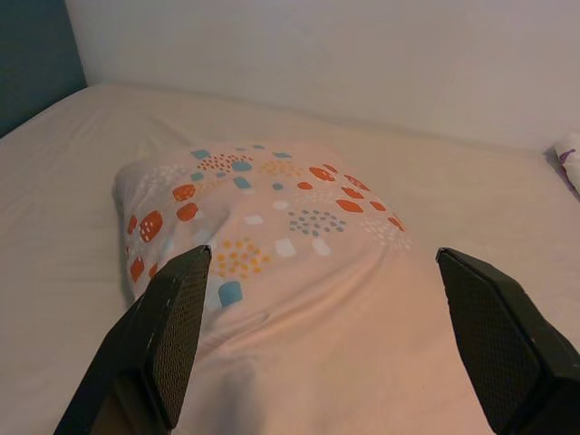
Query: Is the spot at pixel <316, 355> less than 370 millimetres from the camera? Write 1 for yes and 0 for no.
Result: 1
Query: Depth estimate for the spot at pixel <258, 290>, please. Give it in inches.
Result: 12.5 inches
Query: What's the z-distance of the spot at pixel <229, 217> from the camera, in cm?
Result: 40.2 centimetres
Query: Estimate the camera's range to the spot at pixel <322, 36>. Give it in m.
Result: 0.859 metres
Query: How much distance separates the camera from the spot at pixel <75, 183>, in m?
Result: 0.641 metres
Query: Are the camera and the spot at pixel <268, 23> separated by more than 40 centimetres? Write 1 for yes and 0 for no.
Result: 1
